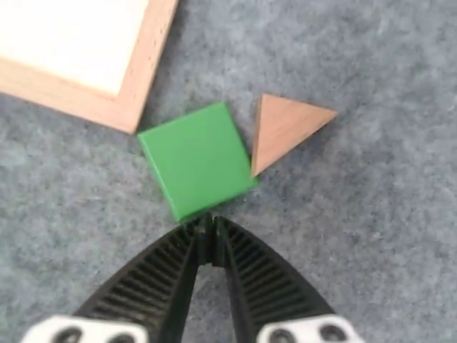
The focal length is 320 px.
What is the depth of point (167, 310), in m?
0.082
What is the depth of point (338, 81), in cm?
14.1
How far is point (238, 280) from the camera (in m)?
0.092
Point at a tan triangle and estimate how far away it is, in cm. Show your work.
Position in the image: (286, 121)
Edges: (260, 98), (295, 146)
Apparent size = sqrt((295 - 260)**2 + (146 - 98)**2) = 59 px
Physical size ~ 2.3 cm
Distance = focal length * physical size / apparent size = 320 * 2.3 / 59 = 12.5 cm
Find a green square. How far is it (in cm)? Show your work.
Position in the image: (196, 153)
Edges: (180, 117), (216, 204)
Apparent size = sqrt((216 - 180)**2 + (204 - 117)**2) = 94 px
Physical size ~ 3.5 cm
Distance = focal length * physical size / apparent size = 320 * 3.5 / 94 = 11.9 cm
